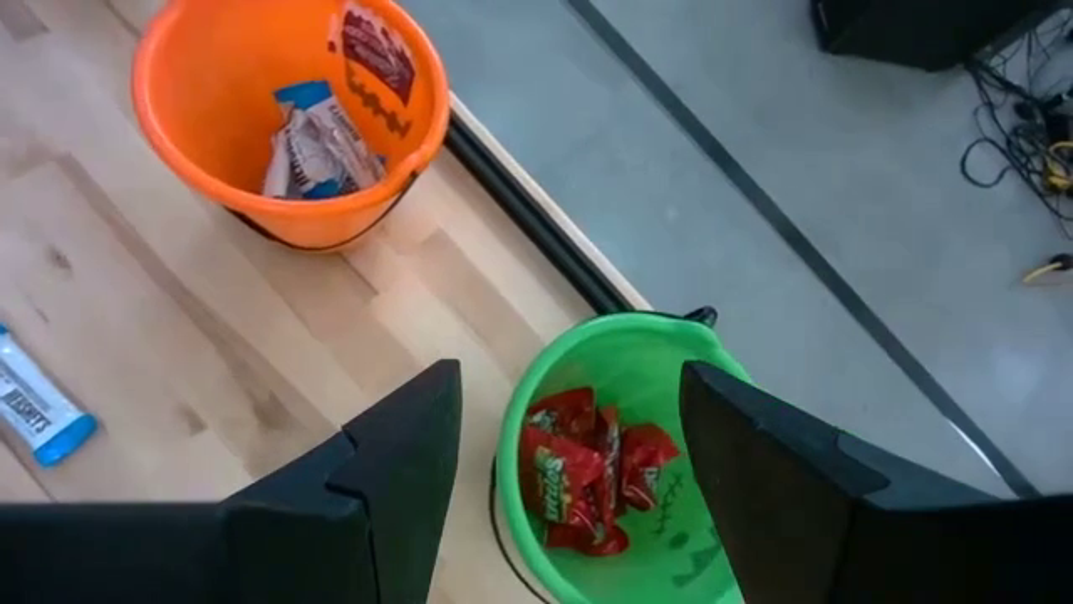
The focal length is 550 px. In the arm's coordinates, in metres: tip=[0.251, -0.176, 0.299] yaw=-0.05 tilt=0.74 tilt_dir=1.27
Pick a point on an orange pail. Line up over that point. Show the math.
Orange pail: at (289, 114)
Spot straight below the gripper: (451, 470)
Offset right in the picture ≈ -0.140 m
Offset up in the picture ≈ 0.248 m
Picture right, in the arm's axes = (cos(yaw), sin(yaw)) = (cos(-0.05), sin(-0.05)) = (0.999, -0.050)
Picture up, in the arm's axes = (-sin(yaw), cos(yaw)) = (0.050, 0.999)
Move = offset right × picture right + offset up × picture up = -0.140 × (0.999, -0.050) + 0.248 × (0.050, 0.999) = (-0.127, 0.255) m
Goal = tip + move = (0.251, -0.176) + (-0.127, 0.255) = (0.124, 0.079) m
Distance to move = √((-0.127)² + 0.255²) = 0.285 m
Lined up before the move (within 0.02 m)? 0.285 ≥ 0.02, so no
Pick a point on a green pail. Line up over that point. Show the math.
Green pail: at (646, 363)
Spot straight below the gripper: (451, 470)
Offset right in the picture ≈ 0.116 m
Offset up in the picture ≈ 0.065 m
Picture right, in the arm's axes = (cos(yaw), sin(yaw)) = (cos(-0.05), sin(-0.05)) = (0.999, -0.050)
Picture up, in the arm's axes = (-sin(yaw), cos(yaw)) = (0.050, 0.999)
Move = offset right × picture right + offset up × picture up = 0.116 × (0.999, -0.050) + 0.065 × (0.050, 0.999) = (0.119, 0.059) m
Goal = tip + move = (0.251, -0.176) + (0.119, 0.059) = (0.370, -0.117) m
Distance to move = √(0.119² + 0.059²) = 0.133 m
Lined up before the move (within 0.02 m)? 0.133 ≥ 0.02, so no
